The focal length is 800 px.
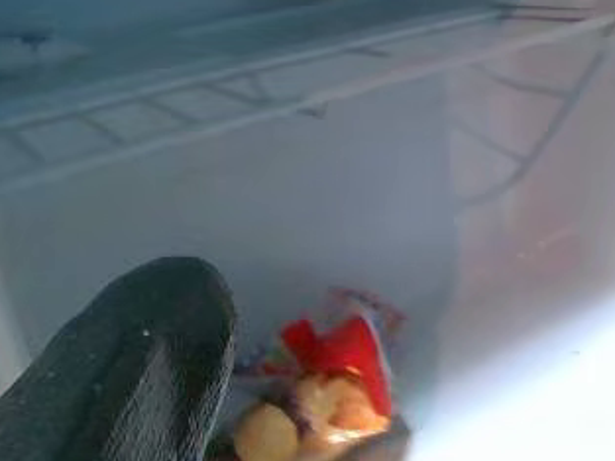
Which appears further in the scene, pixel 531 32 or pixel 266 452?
pixel 531 32

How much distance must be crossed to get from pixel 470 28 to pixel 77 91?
0.229 m

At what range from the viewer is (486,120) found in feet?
1.694

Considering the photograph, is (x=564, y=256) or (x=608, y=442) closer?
(x=608, y=442)

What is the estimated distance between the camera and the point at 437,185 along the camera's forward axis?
0.517 m

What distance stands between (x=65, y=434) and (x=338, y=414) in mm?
327

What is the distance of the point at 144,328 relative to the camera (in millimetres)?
80

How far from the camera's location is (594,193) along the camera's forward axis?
0.494 meters

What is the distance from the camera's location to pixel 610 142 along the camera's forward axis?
0.467 meters

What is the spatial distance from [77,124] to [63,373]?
329mm

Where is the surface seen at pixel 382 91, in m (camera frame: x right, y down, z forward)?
(0.045, -0.083, 0.470)

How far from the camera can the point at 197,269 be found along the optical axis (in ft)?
0.317

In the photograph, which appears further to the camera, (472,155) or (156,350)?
(472,155)

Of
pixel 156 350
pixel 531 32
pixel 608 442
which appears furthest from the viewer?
pixel 531 32

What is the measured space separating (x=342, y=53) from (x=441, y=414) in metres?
0.207

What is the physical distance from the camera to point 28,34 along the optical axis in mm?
517

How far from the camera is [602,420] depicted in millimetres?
399

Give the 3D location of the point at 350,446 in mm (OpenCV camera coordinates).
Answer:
(23, 112, 412)

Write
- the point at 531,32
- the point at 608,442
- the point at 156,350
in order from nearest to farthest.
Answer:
the point at 156,350, the point at 608,442, the point at 531,32

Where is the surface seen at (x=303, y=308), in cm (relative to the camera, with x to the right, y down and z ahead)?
(-0.1, 4.8, 48.6)

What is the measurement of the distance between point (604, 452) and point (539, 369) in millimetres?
71

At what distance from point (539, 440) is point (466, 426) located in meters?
0.039

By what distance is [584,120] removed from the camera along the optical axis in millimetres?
480
